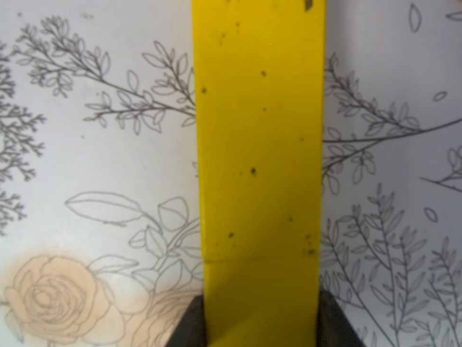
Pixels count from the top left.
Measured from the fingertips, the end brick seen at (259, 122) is 6 cm away.
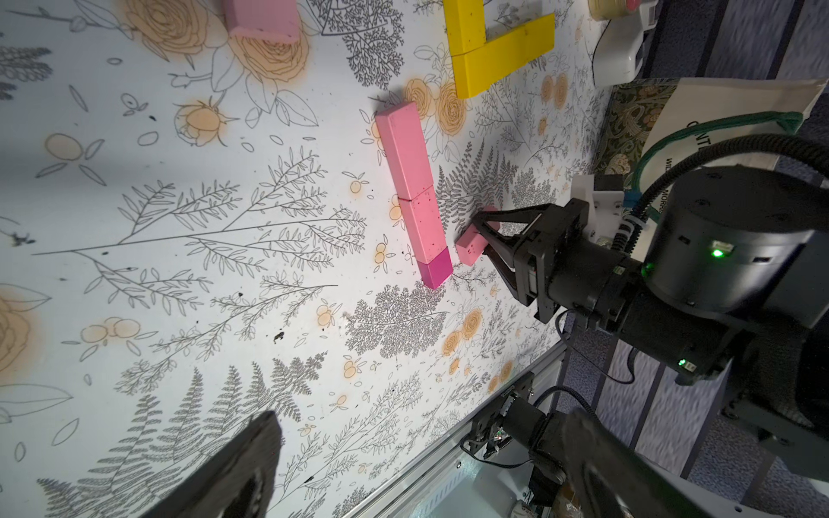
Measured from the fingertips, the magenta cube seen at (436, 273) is 18 cm away.
